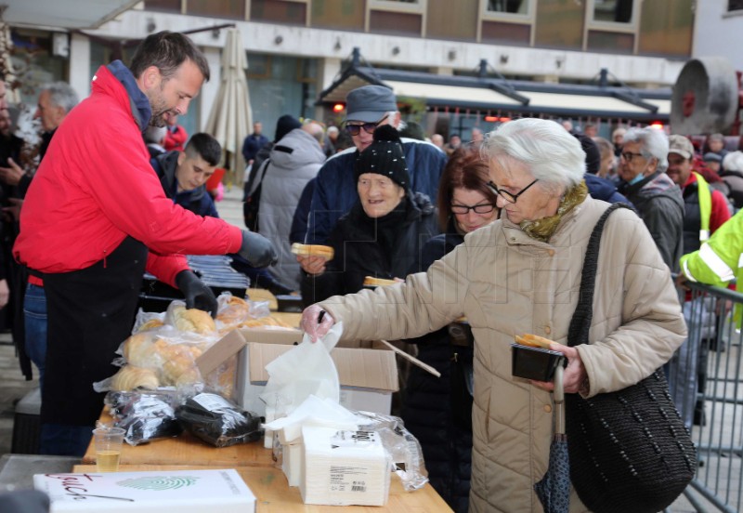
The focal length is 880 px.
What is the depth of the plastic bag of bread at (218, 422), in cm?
251.6
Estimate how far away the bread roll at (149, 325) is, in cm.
318.6
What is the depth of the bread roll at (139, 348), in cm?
291.0
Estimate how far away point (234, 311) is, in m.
3.480
